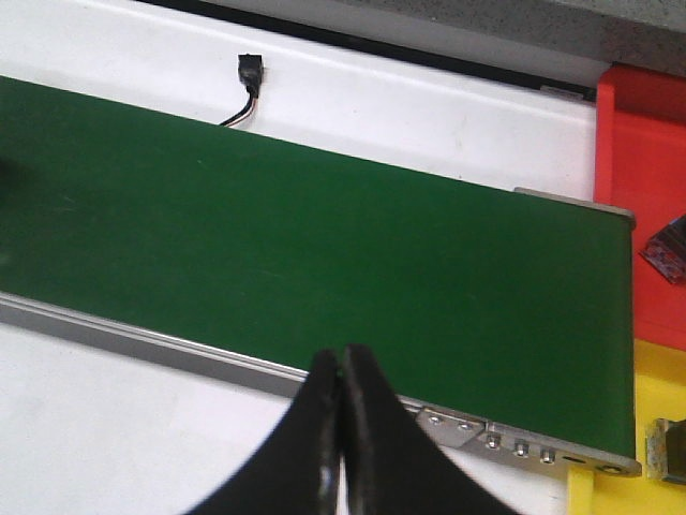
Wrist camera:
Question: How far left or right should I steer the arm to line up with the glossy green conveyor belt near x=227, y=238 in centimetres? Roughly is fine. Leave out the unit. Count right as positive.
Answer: -7

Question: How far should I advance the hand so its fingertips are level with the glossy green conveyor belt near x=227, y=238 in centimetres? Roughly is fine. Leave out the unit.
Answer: 20

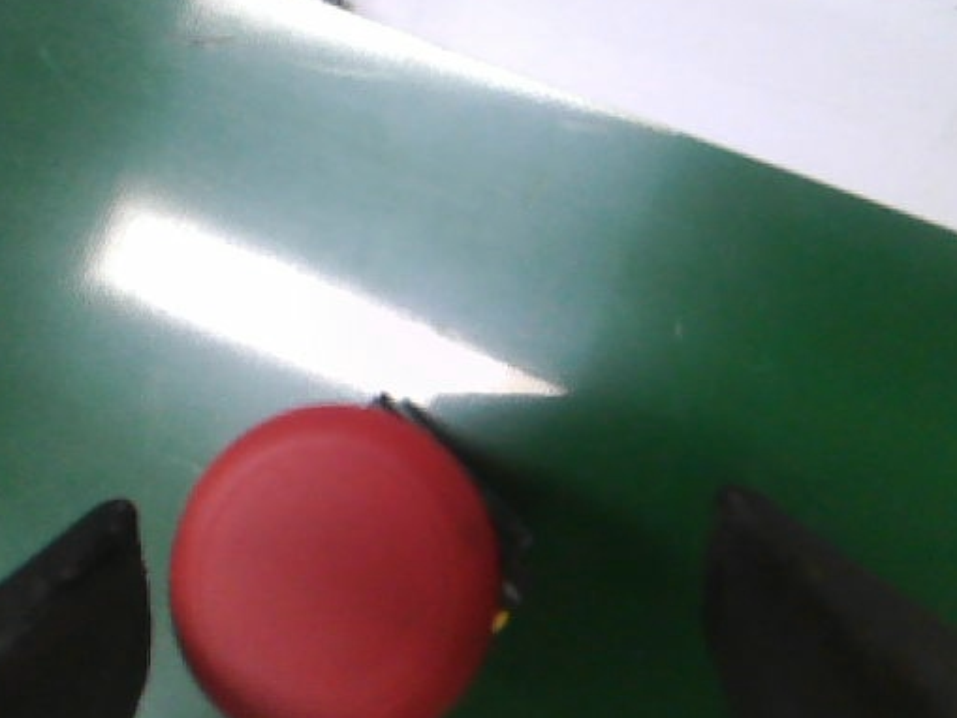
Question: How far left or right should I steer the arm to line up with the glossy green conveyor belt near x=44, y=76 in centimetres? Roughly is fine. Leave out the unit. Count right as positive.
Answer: -8

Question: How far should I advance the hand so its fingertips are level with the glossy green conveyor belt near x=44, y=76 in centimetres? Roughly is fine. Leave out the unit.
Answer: 10

